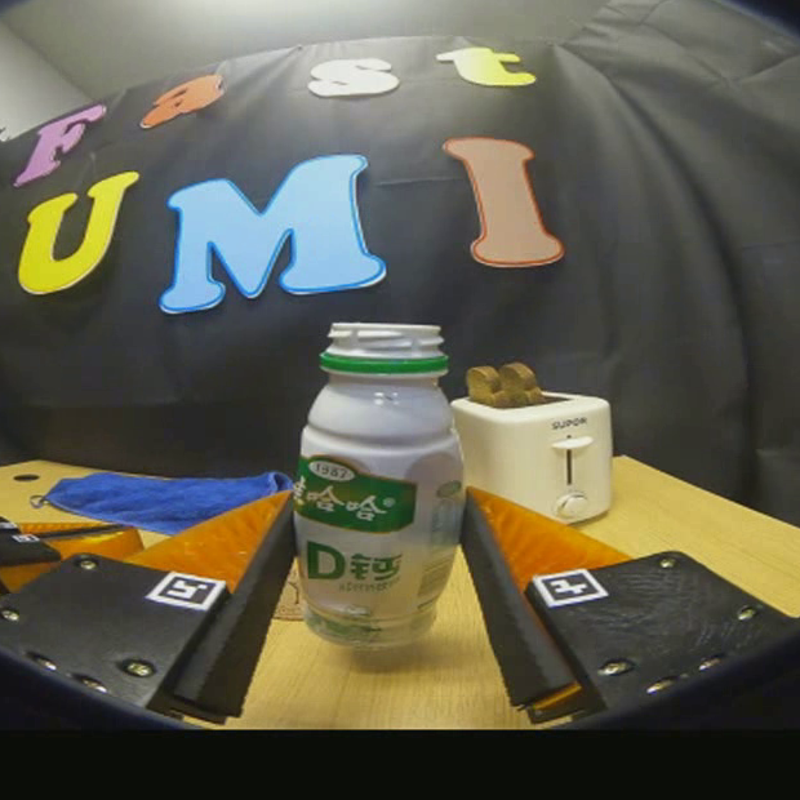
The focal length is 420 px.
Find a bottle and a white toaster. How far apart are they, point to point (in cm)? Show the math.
Bottle: pixel (381, 462), depth ≈ 11.5 cm
White toaster: pixel (536, 447), depth ≈ 32.2 cm
Gap in the image plane ≈ 15.7 cm
Depth gap = 32.2 - 11.5 = 20.7 cm
Straight-line distance = √(gap in the image plane² + depth gap²) = √(15.7² + 20.7²) = 26.0 cm
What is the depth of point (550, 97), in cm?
53.6
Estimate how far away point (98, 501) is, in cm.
47.5
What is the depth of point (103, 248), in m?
0.680
